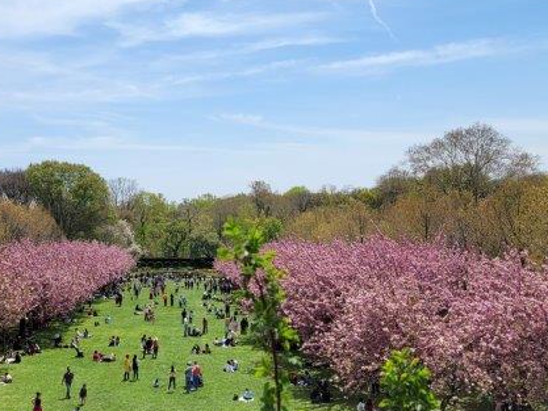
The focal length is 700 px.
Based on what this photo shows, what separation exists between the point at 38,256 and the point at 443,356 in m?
37.0

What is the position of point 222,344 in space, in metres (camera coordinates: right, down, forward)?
(-3.35, 8.97, 45.41)

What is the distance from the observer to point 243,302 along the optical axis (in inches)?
228

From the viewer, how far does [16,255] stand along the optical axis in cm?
4773

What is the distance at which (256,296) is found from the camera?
5.96 meters

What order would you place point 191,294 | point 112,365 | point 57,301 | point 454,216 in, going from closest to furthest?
1. point 112,365
2. point 57,301
3. point 454,216
4. point 191,294

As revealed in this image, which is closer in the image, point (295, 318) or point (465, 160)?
point (295, 318)

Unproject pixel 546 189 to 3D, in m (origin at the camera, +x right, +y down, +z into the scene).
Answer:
(15.49, -0.92, 42.66)

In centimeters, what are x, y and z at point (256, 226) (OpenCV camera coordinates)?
(-14, 17, 563)

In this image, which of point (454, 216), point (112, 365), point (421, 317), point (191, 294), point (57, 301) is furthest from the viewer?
point (191, 294)

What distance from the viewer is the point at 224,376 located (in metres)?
36.2

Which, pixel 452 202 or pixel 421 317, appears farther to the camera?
pixel 452 202

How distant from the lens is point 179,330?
169 feet

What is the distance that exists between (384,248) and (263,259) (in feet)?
127

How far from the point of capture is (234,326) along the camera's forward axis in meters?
51.8

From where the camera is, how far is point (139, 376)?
119 feet

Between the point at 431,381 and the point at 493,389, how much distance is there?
1932mm

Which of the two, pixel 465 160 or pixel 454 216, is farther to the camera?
pixel 465 160

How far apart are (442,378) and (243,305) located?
20.5 metres

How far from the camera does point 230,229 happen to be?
560 cm

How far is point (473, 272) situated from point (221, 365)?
46.3ft

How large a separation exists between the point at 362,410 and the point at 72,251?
151 feet

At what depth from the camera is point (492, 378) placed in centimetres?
2394
